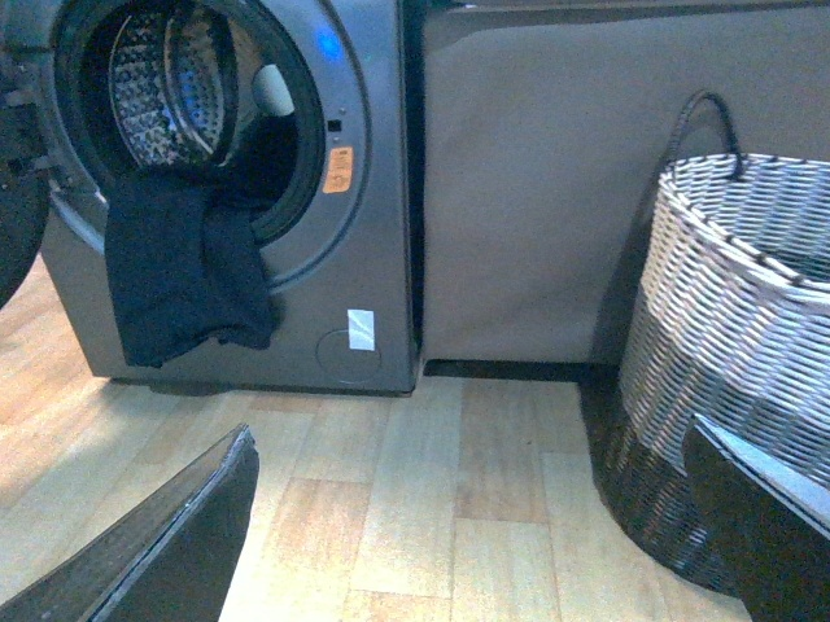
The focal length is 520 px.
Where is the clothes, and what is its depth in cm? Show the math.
Position in the image: (182, 272)
Edges: (108, 278), (260, 251)
Size in the image = sqrt((260 - 108)^2 + (278 - 251)^2) = 154 px
True size ≈ 23.7 cm
Depth = focal length * true size / size in the image = 520 * 23.7 / 154 = 80.0 cm
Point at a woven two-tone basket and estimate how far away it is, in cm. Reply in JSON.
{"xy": [733, 337], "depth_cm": 48.5}
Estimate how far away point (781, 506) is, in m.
0.076
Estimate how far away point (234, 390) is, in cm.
94.7
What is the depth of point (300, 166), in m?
0.716
